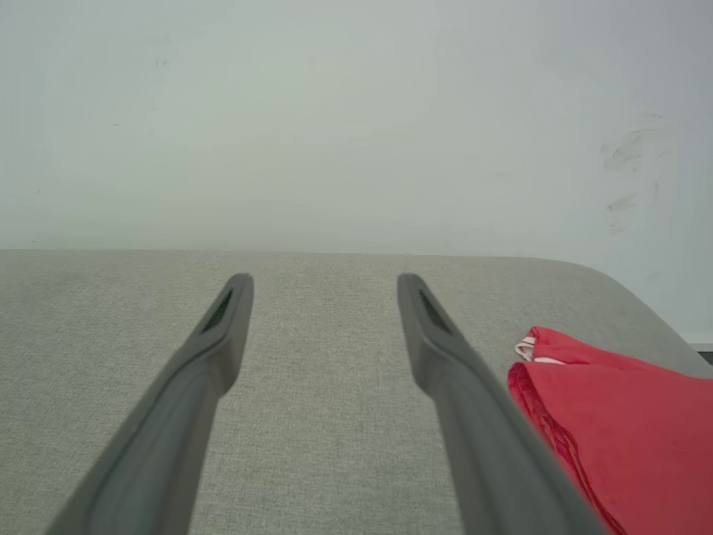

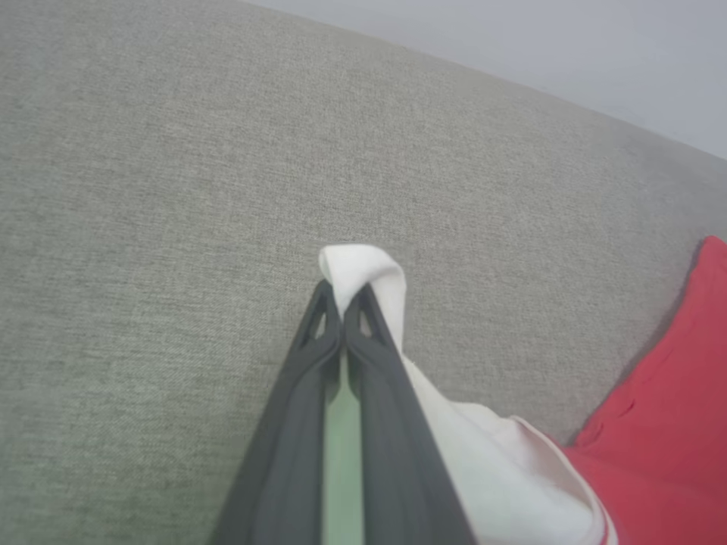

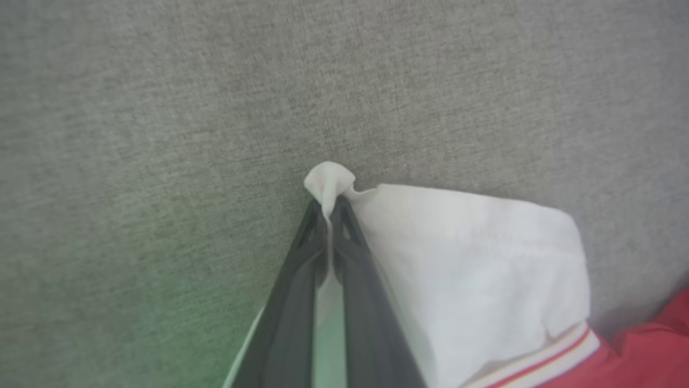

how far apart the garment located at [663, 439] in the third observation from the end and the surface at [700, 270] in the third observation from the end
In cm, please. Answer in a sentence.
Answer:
I'd say 63.1cm.
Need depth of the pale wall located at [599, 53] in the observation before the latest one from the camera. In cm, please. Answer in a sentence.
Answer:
That's 50.2cm.
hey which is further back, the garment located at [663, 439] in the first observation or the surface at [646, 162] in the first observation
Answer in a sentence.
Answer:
My answer is the surface at [646, 162] in the first observation.
